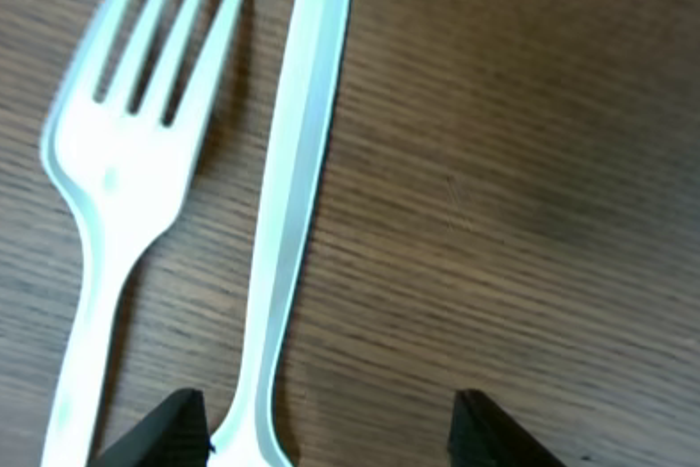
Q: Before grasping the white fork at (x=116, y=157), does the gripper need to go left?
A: Yes
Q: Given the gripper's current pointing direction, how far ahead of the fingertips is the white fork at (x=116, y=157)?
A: 2.8 cm.
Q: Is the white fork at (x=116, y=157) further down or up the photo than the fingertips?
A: Up.
